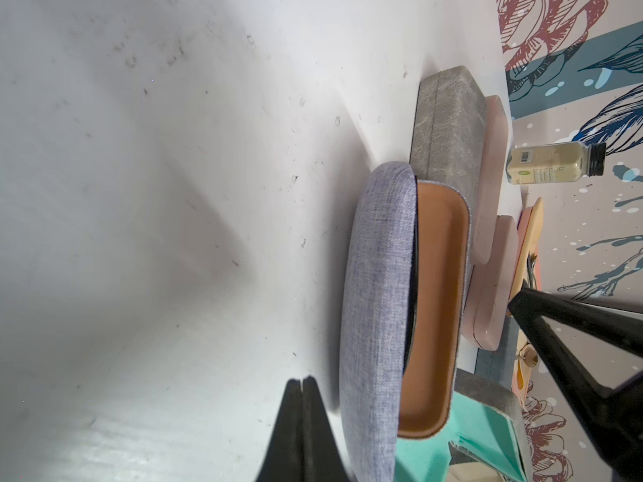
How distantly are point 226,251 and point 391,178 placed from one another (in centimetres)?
8.5

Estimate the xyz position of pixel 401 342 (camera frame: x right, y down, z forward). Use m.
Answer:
(0.036, 0.044, 0.130)

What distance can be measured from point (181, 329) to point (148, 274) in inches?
0.99

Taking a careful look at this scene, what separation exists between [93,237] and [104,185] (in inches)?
0.63

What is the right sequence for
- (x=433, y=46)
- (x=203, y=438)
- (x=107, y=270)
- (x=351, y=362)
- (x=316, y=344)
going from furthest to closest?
(x=433, y=46)
(x=316, y=344)
(x=351, y=362)
(x=203, y=438)
(x=107, y=270)

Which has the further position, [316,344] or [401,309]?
[316,344]

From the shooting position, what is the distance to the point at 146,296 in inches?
3.68

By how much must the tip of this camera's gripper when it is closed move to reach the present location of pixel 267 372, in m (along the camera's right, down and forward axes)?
(-0.020, 0.014, 0.042)

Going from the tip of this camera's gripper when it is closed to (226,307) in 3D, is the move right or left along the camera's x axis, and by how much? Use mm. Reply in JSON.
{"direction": "left", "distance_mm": 34}

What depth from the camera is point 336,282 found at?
0.171 m

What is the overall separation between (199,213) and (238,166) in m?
0.026

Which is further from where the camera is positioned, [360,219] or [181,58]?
[360,219]

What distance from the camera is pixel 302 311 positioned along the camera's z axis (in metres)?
0.152

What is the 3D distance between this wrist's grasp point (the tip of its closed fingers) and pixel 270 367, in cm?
4.8

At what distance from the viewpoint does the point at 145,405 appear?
0.316ft

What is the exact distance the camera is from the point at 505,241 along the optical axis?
0.369 metres

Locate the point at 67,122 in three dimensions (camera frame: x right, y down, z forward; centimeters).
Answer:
(-7.6, -3.3, 7.4)

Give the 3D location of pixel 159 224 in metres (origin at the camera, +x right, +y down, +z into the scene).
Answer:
(-0.060, -0.006, 0.094)

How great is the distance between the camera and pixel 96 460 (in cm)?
8.7

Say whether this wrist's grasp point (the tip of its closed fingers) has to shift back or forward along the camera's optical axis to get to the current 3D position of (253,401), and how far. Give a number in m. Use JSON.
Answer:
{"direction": "forward", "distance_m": 0.036}

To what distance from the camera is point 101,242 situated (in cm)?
8.2

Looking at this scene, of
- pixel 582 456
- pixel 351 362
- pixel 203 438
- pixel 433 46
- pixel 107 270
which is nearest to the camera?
pixel 107 270

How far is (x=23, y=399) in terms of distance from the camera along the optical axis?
7.2cm

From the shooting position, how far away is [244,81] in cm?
11.4

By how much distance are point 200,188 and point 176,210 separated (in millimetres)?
13

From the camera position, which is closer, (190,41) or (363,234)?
(190,41)

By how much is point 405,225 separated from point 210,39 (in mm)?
111
